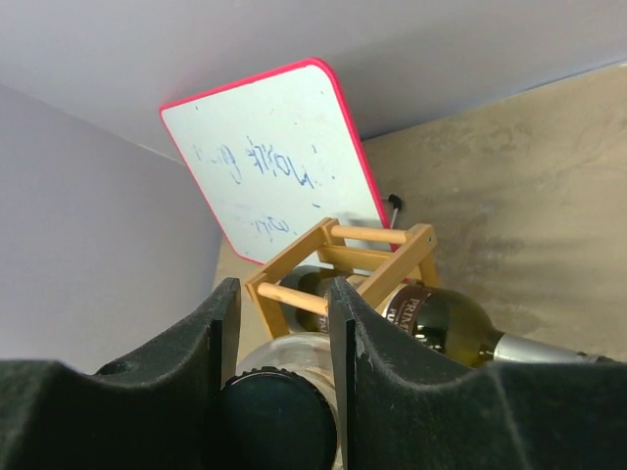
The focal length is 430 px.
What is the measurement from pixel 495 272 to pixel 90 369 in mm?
675

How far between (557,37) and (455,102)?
0.445 feet

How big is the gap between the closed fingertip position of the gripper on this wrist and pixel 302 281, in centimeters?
27.7

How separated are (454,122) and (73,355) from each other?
0.712 meters

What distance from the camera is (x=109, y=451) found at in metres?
0.045

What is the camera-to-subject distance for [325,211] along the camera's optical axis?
49.4 centimetres

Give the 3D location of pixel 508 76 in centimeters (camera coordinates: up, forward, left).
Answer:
(18.0, 49.9, -22.2)

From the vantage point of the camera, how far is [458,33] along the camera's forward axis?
449 millimetres

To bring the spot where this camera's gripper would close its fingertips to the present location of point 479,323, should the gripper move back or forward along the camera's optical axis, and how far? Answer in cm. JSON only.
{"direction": "forward", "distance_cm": 15.9}

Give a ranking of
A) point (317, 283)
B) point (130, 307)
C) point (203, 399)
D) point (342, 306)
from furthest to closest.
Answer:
point (130, 307), point (317, 283), point (342, 306), point (203, 399)

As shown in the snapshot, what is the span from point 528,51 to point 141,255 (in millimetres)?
706

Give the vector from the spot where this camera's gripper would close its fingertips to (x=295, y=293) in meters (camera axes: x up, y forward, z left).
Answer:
(-0.030, 0.199, 0.005)

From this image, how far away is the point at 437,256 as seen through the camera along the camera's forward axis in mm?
529

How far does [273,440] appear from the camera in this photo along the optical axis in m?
0.086

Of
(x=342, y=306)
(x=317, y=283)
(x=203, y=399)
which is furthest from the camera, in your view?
(x=317, y=283)

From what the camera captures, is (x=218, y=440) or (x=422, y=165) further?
(x=422, y=165)

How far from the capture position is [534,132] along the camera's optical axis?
0.488m

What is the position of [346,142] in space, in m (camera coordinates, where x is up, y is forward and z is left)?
(0.086, 0.400, -0.030)

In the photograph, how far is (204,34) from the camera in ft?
1.644

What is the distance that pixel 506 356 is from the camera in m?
0.287

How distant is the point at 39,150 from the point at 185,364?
0.799 meters

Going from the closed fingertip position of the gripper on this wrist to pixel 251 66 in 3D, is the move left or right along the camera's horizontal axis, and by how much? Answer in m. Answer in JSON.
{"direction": "left", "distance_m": 0.070}

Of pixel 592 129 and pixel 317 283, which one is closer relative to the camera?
pixel 317 283

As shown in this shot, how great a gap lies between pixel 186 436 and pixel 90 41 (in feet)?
2.010

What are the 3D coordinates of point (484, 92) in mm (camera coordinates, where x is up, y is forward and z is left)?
(173, 531, -207)

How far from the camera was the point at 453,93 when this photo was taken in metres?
0.542

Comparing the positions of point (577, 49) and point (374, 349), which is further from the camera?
point (577, 49)
